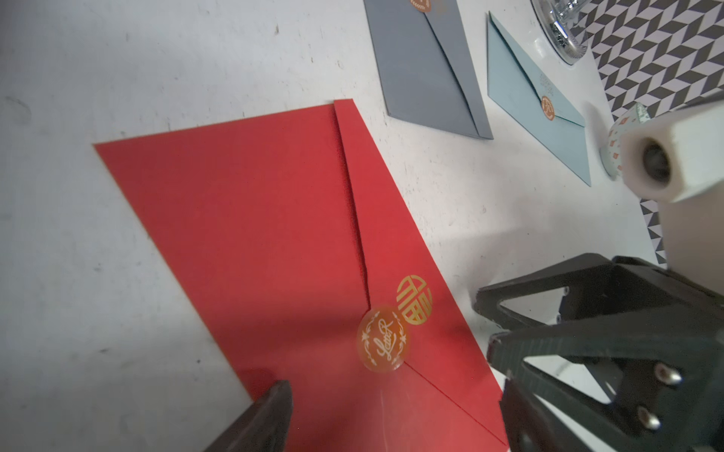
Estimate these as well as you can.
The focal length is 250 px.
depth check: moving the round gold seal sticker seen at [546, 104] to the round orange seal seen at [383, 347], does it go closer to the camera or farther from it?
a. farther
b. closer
b.
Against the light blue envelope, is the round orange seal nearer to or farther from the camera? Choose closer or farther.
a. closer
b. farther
a.
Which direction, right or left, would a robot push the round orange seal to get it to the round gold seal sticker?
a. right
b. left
a.
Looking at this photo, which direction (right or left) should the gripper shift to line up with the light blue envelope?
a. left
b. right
b.
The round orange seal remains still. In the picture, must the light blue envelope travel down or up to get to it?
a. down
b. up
a.
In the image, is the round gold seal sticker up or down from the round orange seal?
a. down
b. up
b.
